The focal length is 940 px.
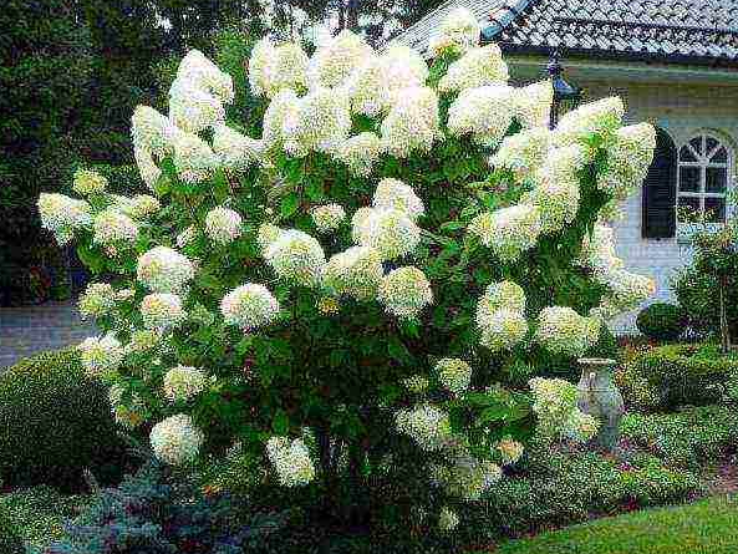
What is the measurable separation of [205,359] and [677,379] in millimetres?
5459

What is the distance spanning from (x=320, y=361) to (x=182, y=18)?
78.2 ft

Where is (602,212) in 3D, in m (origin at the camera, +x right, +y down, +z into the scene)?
(1.09, -0.30, 4.36)

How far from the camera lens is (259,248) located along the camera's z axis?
4.04 m

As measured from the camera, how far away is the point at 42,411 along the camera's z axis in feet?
20.4

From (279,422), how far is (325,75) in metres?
1.68

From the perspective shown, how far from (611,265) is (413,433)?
1248 millimetres

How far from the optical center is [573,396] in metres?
3.73

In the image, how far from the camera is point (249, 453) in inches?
177

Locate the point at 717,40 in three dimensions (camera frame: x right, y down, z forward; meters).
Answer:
(4.36, -2.96, 11.74)

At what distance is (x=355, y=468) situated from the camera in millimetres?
5014

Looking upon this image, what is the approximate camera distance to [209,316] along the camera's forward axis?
4046mm

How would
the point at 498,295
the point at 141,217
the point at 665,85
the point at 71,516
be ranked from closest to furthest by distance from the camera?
the point at 498,295 → the point at 141,217 → the point at 71,516 → the point at 665,85

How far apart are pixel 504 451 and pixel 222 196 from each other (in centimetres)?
198

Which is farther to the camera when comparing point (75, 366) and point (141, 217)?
point (75, 366)

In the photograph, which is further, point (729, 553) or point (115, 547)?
point (729, 553)

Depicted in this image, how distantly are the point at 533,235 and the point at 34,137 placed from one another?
16.0m

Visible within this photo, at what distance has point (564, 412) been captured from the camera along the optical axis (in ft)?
12.3

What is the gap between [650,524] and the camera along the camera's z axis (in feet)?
18.2

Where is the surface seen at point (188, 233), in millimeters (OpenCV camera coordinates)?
(-829, -200, 4306)

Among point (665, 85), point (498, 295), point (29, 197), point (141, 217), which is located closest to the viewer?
point (498, 295)

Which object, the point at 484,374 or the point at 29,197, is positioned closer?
the point at 484,374

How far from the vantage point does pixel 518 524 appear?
558 centimetres
